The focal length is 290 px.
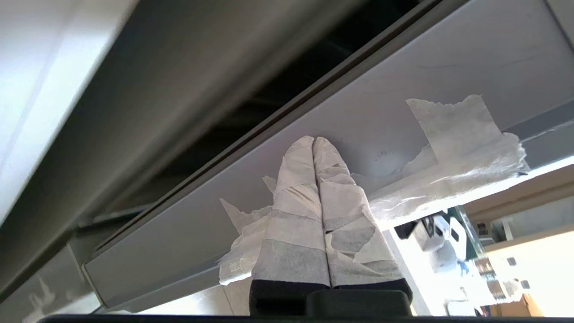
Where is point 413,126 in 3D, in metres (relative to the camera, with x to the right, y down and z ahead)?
(0.050, -0.015, 0.114)

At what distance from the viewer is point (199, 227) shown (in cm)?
18.4

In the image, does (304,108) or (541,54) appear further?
(304,108)

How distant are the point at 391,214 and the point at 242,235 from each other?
0.086 m

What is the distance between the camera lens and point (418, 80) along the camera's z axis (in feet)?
0.353

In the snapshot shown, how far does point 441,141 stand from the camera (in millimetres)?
110

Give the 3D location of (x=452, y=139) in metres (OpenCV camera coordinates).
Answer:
(0.061, -0.009, 0.107)

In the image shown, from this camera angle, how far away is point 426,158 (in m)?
0.114

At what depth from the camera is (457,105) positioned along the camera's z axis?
10.6 centimetres

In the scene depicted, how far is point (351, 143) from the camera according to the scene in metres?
0.125

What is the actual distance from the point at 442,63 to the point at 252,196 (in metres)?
0.107

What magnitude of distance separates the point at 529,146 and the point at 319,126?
0.075 meters

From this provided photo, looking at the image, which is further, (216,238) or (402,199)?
(216,238)

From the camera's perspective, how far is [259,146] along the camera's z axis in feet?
0.490

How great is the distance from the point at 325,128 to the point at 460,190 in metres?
0.057

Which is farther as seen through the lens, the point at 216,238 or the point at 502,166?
the point at 216,238

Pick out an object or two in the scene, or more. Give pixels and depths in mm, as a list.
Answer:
- door panel (233, 197): 164 mm

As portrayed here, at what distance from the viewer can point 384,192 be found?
0.388 feet
